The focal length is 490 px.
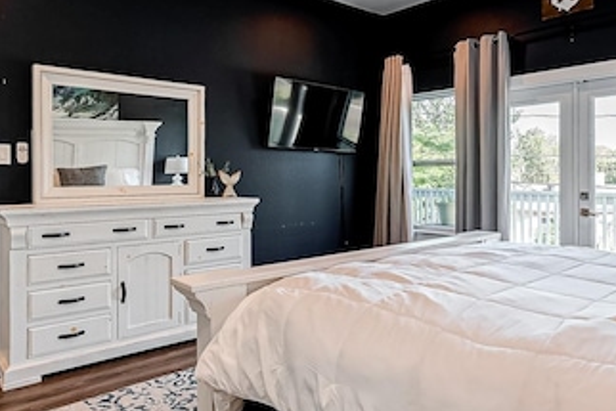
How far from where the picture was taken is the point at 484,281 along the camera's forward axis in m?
1.63

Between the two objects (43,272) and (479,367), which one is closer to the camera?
(479,367)

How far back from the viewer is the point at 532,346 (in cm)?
105

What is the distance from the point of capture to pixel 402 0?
4613mm

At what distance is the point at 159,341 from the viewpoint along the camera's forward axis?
3.53 metres

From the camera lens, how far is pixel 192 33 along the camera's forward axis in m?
3.95

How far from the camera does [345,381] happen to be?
1.32 metres

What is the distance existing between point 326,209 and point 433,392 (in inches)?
150

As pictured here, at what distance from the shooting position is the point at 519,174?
399 cm

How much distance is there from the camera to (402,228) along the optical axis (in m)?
4.63

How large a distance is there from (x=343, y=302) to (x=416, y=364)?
35cm

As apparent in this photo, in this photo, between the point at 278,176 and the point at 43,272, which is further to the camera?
the point at 278,176

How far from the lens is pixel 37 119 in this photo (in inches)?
131

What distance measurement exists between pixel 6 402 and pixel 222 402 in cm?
161

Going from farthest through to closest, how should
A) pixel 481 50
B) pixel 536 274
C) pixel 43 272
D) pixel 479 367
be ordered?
1. pixel 481 50
2. pixel 43 272
3. pixel 536 274
4. pixel 479 367

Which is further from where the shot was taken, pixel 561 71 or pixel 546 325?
pixel 561 71

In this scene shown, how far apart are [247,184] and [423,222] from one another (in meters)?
1.81

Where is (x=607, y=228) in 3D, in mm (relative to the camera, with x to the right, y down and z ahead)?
(2240, 171, 3417)

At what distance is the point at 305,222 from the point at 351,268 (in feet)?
9.25

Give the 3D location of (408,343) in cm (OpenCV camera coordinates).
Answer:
(26, 35, 123)

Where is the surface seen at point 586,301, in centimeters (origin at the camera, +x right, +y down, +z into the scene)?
(84, 29, 139)

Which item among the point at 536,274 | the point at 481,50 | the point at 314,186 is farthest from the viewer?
the point at 314,186

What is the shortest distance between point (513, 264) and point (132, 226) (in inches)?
96.4
